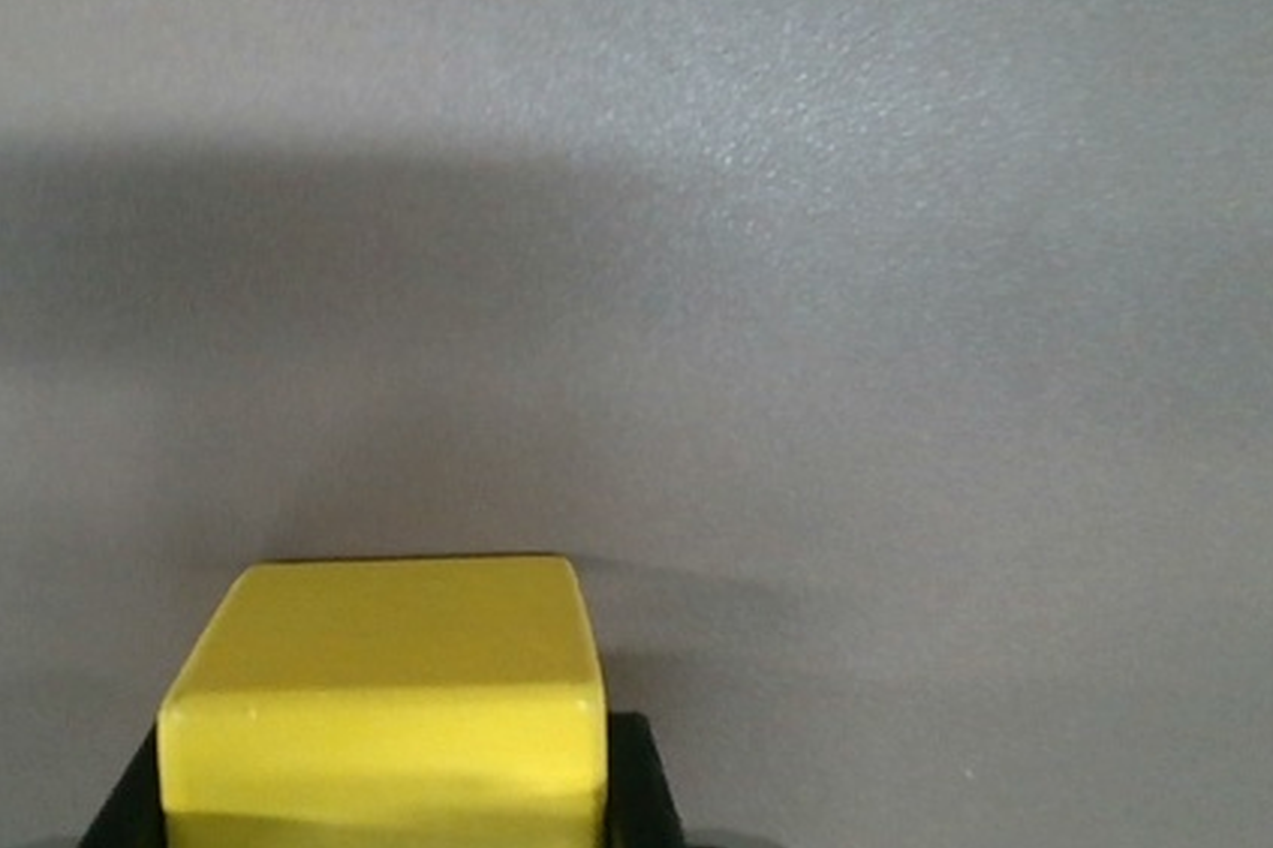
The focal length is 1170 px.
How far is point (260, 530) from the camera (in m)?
0.170
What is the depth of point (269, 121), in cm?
16.1
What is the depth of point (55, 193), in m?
0.163
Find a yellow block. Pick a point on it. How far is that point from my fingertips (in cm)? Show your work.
Where the fingertips would meet: at (400, 771), depth ~ 16.4 cm
Yellow block: at (380, 735), depth ~ 12.6 cm
Forward = object depth - fingertip depth = 12.6 - 16.4 = -3.8 cm
Right of the fingertips ~ 0.0 cm
Down from the fingertips ~ -1.8 cm
Distance = sqrt(forward**2 + right**2 + down**2) = sqrt((-3.8)**2 + 0.0**2 + (-1.8)**2) = 4.2 cm
